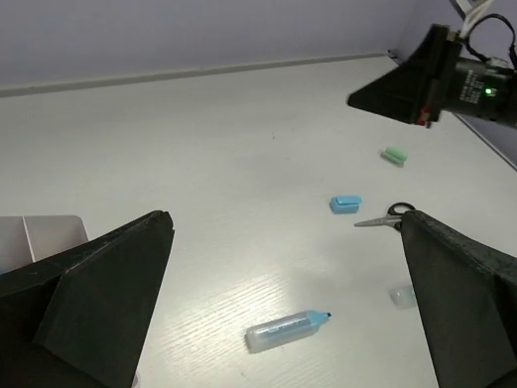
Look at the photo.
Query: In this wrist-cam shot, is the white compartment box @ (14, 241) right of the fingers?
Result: No.
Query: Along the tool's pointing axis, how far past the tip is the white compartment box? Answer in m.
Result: About 0.100 metres.
